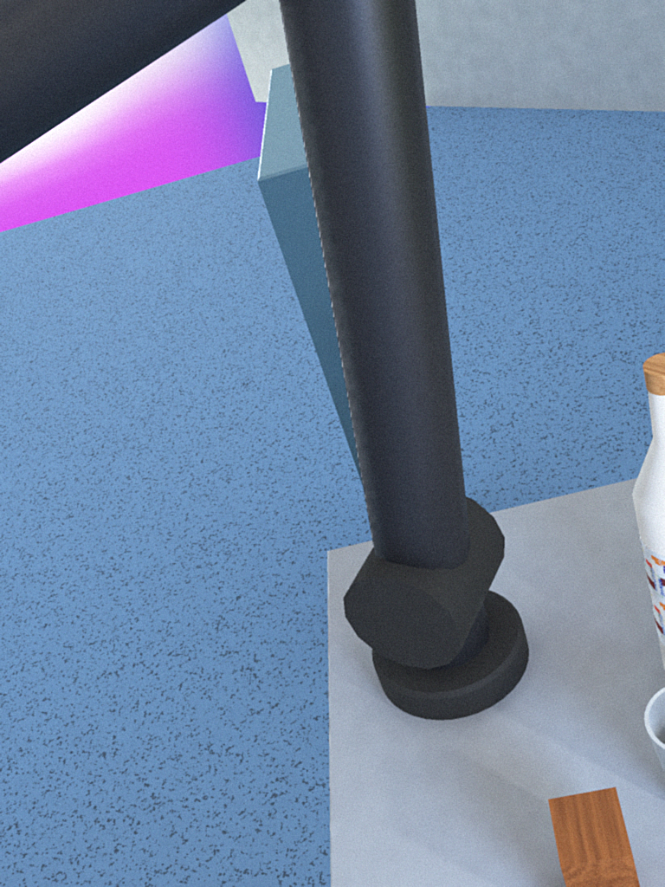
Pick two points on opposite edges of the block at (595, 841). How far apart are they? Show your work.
True span ≈ 4.7 cm
Edge pixels: (558, 849), (627, 836)
Span in pixels = √((627 - 558)² + (849 - 836)²) = 70 px
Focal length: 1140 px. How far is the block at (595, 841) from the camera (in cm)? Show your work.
Distance from the camera = focal length · true span / span in pixels = 1140 · 4.7 / 70 = 76.5 cm
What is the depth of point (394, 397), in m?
0.82
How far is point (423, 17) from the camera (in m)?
4.81
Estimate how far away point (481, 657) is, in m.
1.00
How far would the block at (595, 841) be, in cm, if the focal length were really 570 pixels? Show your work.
Distance from the camera = focal length · true span / span in pixels = 570 · 4.7 / 70 = 38.3 cm
